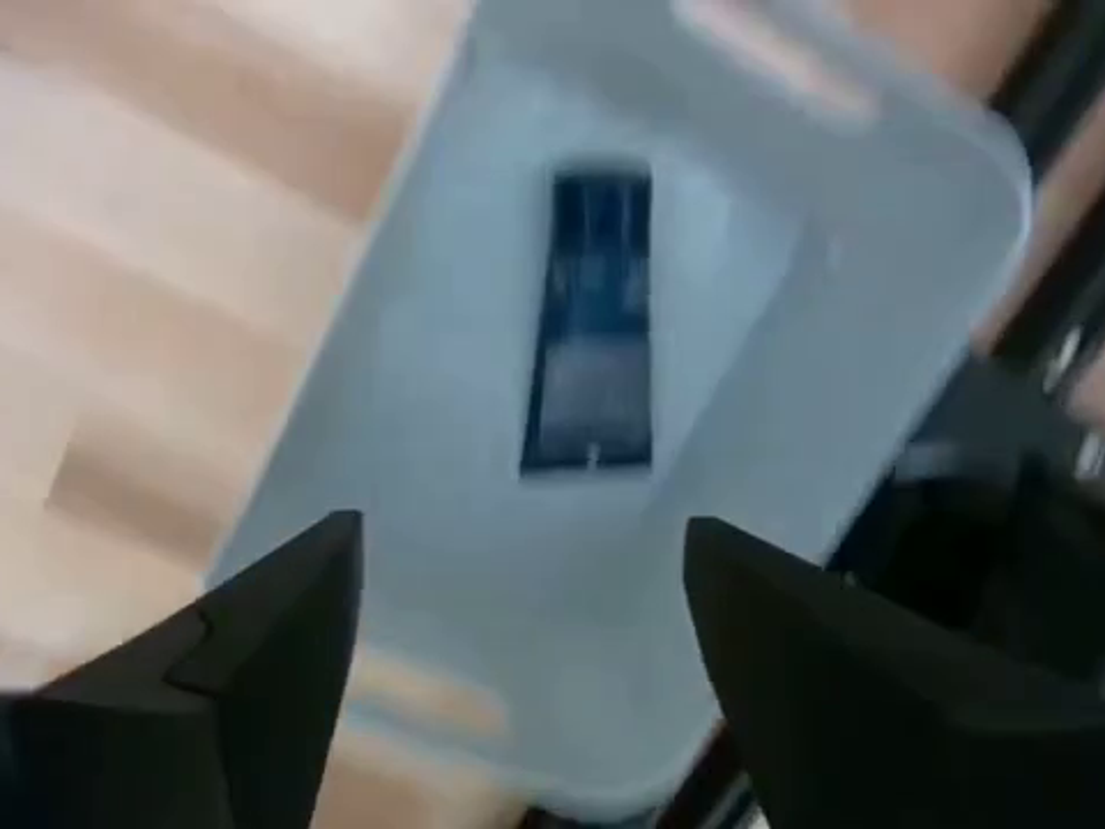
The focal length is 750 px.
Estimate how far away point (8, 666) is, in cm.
26.5
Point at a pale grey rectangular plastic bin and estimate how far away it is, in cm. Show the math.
Position in the image: (871, 208)
Edges: (365, 259), (869, 496)
Size in the image = √((869 - 365)² + (496 - 259)²) = 557 px
Real size ≈ 16.3 cm
Distance = focal length × real size / size in the image = 750 × 16.3 / 557 = 21.9 cm
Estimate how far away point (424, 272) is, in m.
0.238
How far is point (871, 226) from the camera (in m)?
0.204
